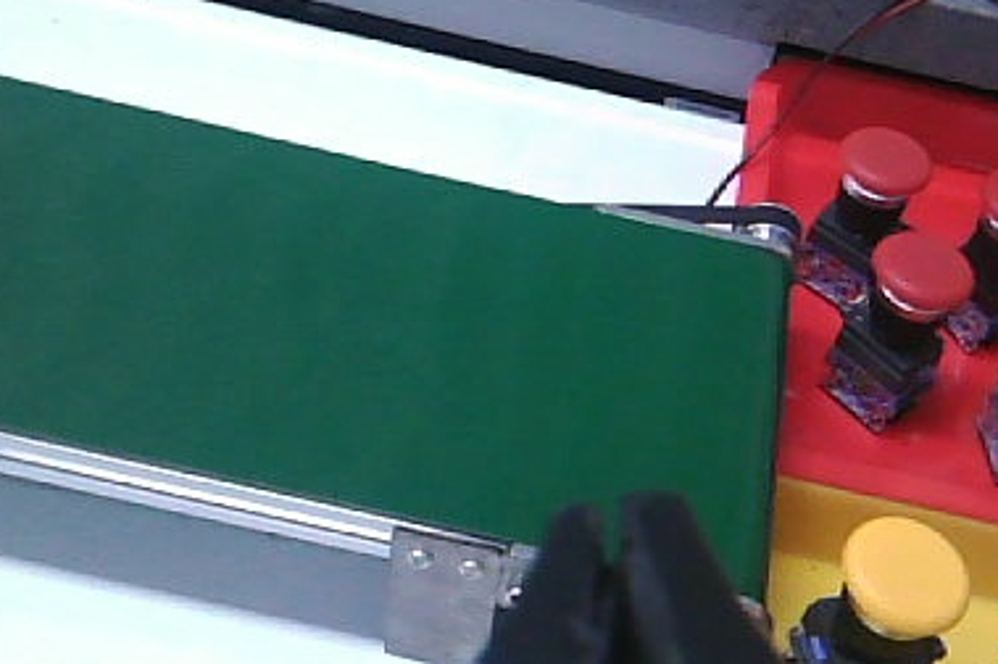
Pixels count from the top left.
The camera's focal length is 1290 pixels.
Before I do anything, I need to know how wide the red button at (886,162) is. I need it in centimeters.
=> About 3.5cm
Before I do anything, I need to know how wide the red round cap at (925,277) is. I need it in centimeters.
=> About 3.6cm
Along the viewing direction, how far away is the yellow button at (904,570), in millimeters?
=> About 382mm
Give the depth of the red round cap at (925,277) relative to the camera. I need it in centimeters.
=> About 47.5cm
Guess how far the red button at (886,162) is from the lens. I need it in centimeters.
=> About 51.6cm
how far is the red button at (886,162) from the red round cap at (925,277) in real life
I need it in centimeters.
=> About 6.2cm
